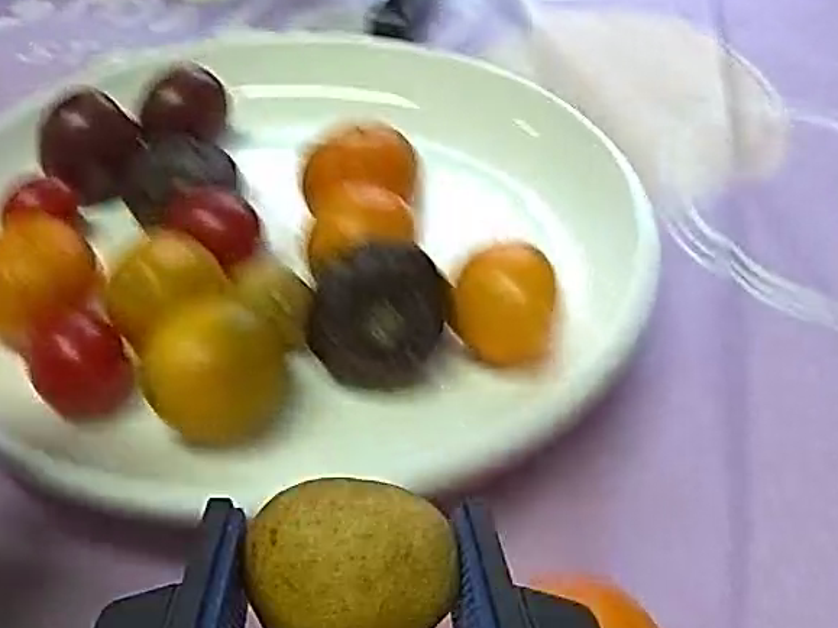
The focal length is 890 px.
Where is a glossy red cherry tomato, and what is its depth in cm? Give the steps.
Pixel: (83, 369)
Endpoints: (55, 319), (104, 416)
Size in the image = sqrt((104 - 55)**2 + (416 - 319)**2) = 109 px
True size ~ 3.1 cm
Distance from the camera = focal length * true size / size in the image = 890 * 3.1 / 109 = 25.3 cm
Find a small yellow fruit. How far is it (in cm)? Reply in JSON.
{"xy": [348, 559], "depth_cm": 10.5}
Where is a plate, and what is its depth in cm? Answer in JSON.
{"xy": [517, 161], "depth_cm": 34.1}
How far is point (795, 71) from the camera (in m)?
0.400
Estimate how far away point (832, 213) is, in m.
0.318
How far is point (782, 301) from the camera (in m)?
0.285
